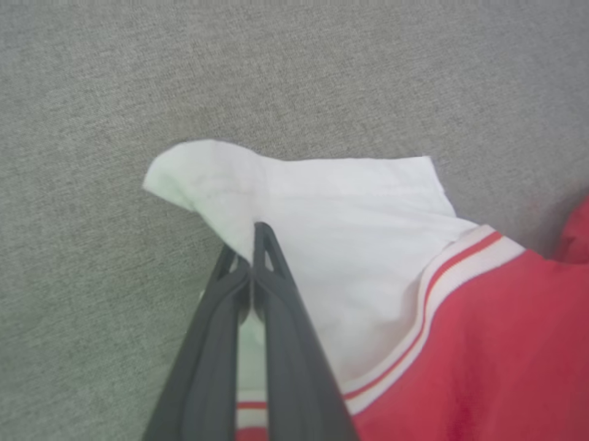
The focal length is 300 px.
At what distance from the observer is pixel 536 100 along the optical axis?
0.659ft

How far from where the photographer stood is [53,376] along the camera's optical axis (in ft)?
0.370

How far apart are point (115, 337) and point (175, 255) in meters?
0.042

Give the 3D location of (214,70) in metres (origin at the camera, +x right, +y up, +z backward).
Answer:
(-0.041, 0.078, -0.149)

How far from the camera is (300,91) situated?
0.520ft

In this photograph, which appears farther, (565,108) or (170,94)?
(565,108)

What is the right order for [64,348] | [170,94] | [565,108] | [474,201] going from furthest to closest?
[565,108] > [474,201] > [170,94] > [64,348]

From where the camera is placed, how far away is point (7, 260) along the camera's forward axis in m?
0.113

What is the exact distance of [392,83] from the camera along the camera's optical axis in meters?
0.174

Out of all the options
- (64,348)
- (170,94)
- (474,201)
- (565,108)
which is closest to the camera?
(64,348)

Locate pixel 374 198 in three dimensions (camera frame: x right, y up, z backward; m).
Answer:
(0.040, 0.012, -0.158)

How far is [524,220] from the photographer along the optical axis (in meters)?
0.184

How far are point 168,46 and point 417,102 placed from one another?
0.458ft

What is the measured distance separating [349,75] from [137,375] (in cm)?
18.1

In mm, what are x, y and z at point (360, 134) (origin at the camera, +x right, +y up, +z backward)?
(35, 46, -163)

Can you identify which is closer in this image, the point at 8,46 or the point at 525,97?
the point at 8,46

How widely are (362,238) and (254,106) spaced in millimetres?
86

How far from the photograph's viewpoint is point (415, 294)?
0.154 meters

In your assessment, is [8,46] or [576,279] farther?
[576,279]

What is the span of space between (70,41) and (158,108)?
5.8cm

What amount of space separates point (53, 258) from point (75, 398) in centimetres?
5.9

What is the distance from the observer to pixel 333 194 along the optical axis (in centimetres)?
15.3

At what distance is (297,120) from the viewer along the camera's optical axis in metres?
0.155
